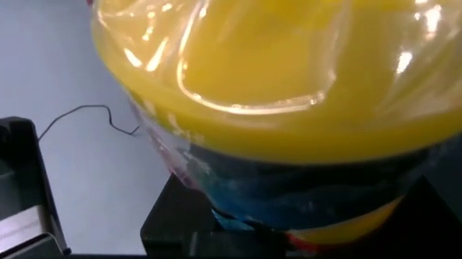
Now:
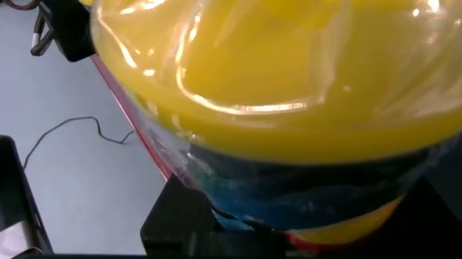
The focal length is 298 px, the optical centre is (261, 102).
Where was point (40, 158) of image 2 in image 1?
[50, 142]
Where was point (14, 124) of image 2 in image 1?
[28, 106]
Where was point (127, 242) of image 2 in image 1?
[129, 233]
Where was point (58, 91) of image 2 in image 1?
[73, 77]
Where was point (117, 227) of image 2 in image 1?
[120, 218]
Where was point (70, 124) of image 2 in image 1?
[82, 111]
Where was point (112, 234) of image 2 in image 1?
[115, 224]
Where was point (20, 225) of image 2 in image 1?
[36, 209]
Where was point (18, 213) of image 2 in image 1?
[35, 197]
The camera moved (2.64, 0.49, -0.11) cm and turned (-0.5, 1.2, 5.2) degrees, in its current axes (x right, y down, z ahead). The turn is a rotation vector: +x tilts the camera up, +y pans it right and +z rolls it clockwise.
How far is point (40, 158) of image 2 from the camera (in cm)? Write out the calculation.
In image 1: (50, 142)
Lens distortion: small
Without the rotation = (50, 142) rotated by (0.5, -1.2, -5.2) degrees = (45, 159)
Shift in x = 45 - 40 = 5 px, too small to triangulate
Depth ≈ 140.4 cm
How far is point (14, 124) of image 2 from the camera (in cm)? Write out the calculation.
In image 1: (28, 106)
Lens distortion: small
Without the rotation = (28, 106) rotated by (0.5, -1.2, -5.2) degrees = (19, 125)
Shift in x = 19 - 14 = 5 px, too small to triangulate
Depth ≈ 153.7 cm
